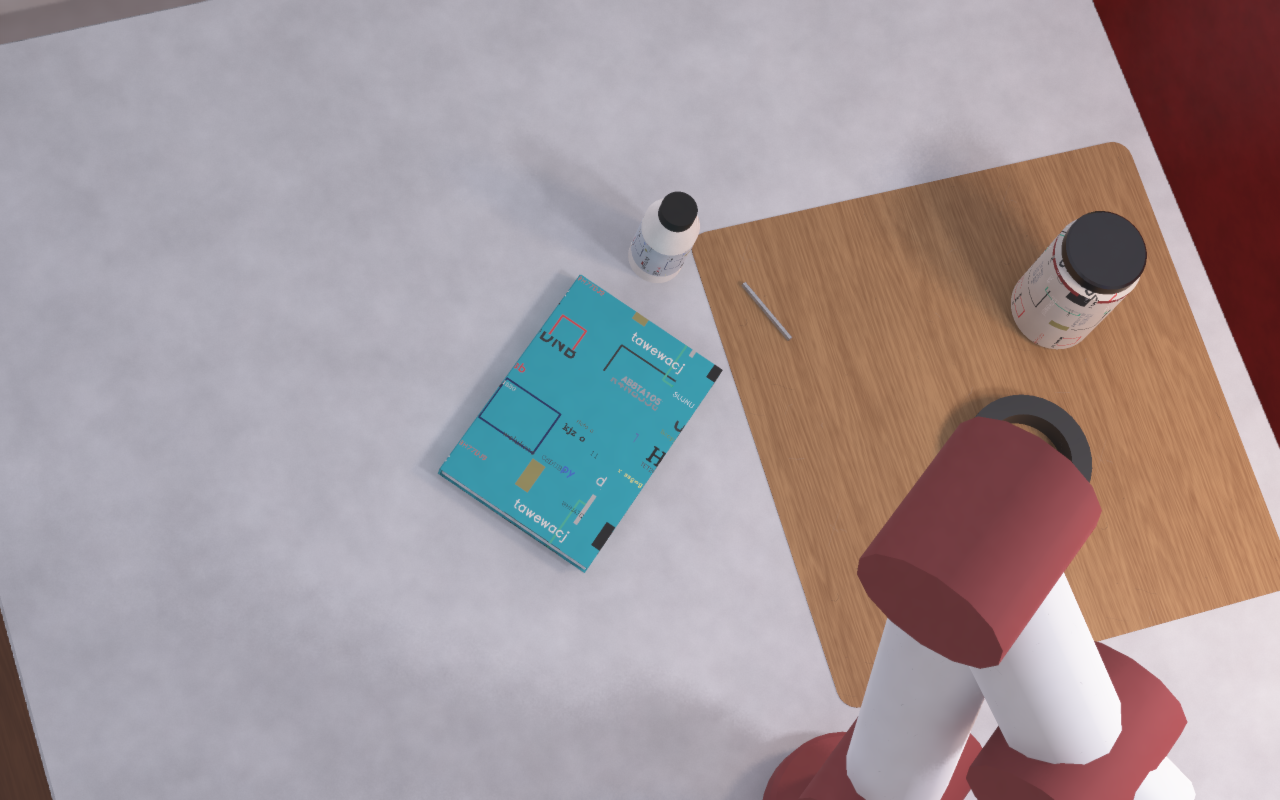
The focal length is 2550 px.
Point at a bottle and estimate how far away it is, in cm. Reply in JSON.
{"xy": [664, 238], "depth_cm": 204.6}
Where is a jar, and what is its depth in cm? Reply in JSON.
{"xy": [1079, 279], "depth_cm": 204.2}
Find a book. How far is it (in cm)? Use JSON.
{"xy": [580, 423], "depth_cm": 205.2}
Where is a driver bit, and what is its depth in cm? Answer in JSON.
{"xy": [766, 311], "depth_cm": 212.4}
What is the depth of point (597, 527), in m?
2.03
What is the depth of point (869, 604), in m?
2.06
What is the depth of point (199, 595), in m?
1.97
